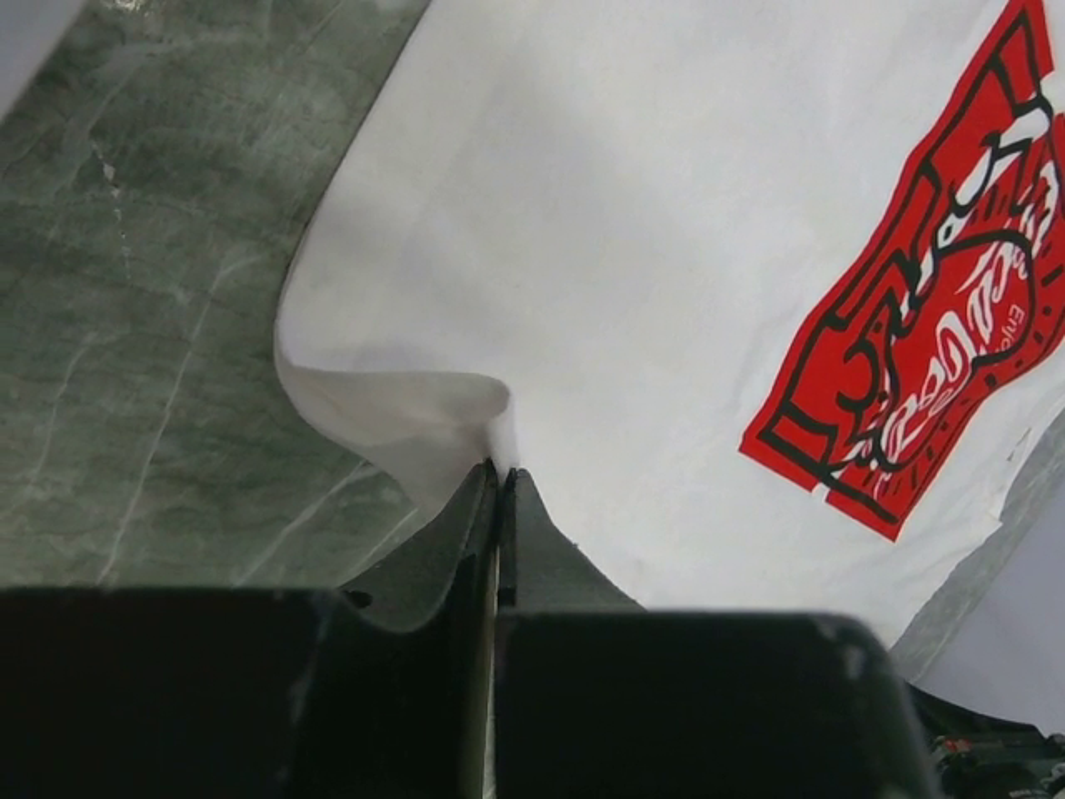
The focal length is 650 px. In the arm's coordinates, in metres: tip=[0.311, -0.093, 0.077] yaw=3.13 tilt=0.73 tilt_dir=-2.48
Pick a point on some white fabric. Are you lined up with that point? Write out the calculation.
White fabric: pixel (593, 208)
Where the gripper would land if lowered straight down: (440, 426)
Error right in the picture ≈ 0.074 m
Error up in the picture ≈ 0.045 m
Picture right, in the arm's axes = (cos(yaw), sin(yaw)) = (cos(3.13), sin(3.13)) = (-1.000, 0.012)
Picture up, in the arm's axes = (-sin(yaw), cos(yaw)) = (-0.012, -1.000)
Move = error right × picture right + error up × picture up = 0.074 × (-1.000, 0.012) + 0.045 × (-0.012, -1.000) = (-0.075, -0.044) m
Goal = tip + move = (0.311, -0.093) + (-0.075, -0.044) = (0.236, -0.137) m
Distance to move = √((-0.075)² + (-0.044)²) = 0.087 m
Lined up (within 0.02 m)? 0.087 ≥ 0.02, so no
